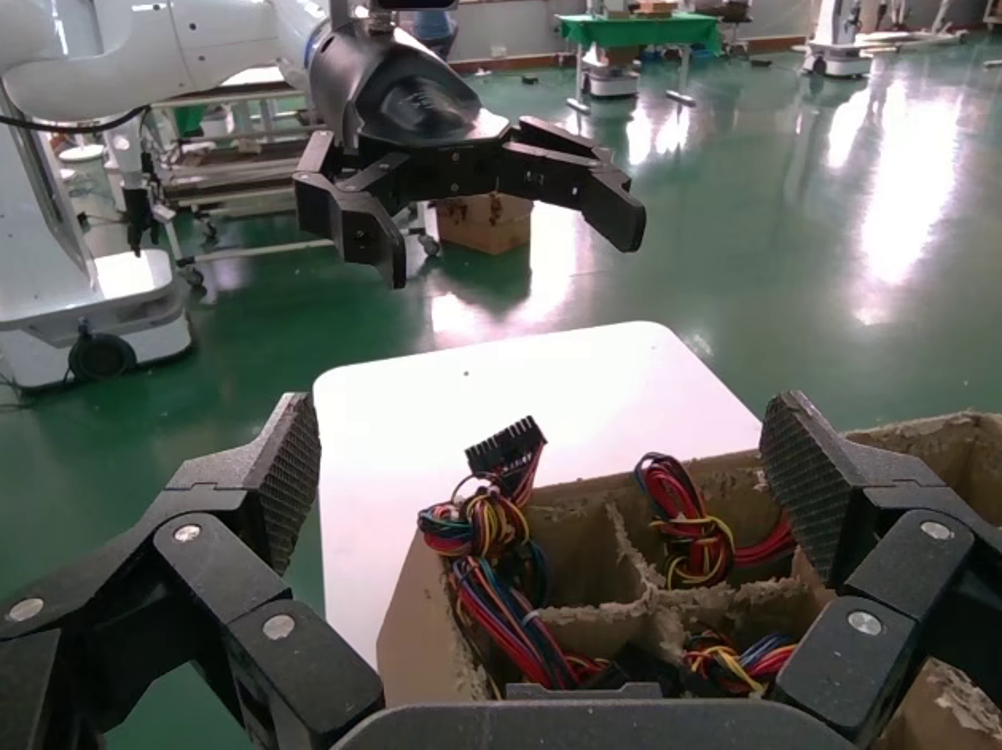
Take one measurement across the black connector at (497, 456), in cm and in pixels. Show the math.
Physical span ≈ 5.0 cm
Opposite edges: (472, 471), (540, 433)
Span in the image = √((540 - 472)² + (471 - 433)²) = 78 px
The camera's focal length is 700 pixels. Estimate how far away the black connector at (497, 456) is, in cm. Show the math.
Depth = focal length × physical span / span in the image = 700 × 5.0 / 78 = 44.9 cm
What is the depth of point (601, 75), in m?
5.502
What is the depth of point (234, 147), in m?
3.094
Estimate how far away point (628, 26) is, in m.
4.354
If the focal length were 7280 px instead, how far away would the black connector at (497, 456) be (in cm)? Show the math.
Depth = focal length × physical span / span in the image = 7280 × 5.0 / 78 = 466.7 cm
